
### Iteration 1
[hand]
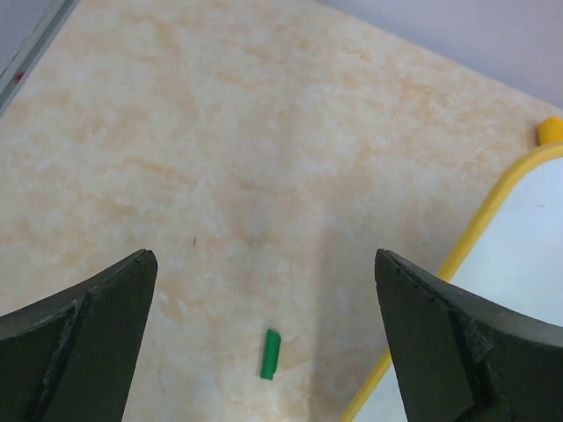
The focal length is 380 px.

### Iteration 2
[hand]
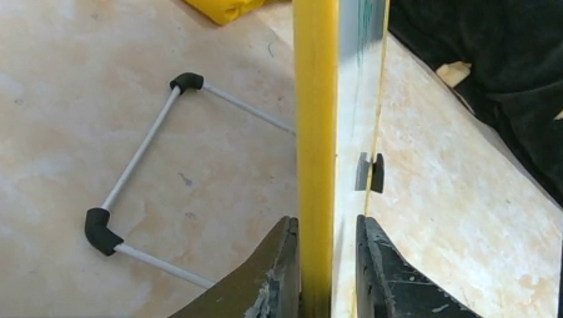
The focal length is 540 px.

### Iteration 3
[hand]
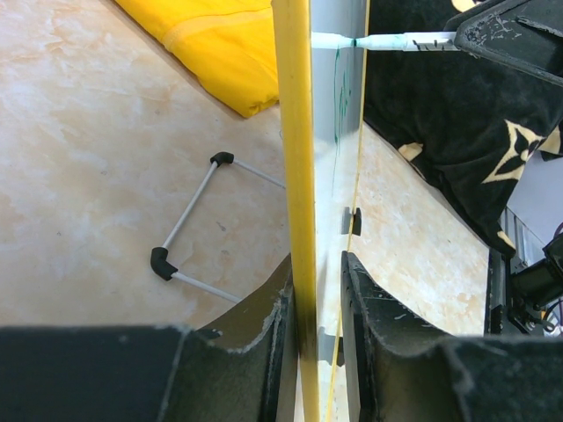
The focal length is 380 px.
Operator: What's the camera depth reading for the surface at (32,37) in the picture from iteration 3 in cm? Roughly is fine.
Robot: About 35 centimetres.
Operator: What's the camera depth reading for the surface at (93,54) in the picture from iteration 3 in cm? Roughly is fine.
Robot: About 38 centimetres.
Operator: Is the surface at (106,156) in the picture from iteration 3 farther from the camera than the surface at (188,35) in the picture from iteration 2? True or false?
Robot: False.
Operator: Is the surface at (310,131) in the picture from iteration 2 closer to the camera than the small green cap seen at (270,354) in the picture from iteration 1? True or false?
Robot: True.
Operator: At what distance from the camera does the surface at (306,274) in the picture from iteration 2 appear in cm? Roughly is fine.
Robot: About 12 centimetres.
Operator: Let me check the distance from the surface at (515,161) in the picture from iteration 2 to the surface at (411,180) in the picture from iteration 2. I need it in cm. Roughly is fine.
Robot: About 24 centimetres.
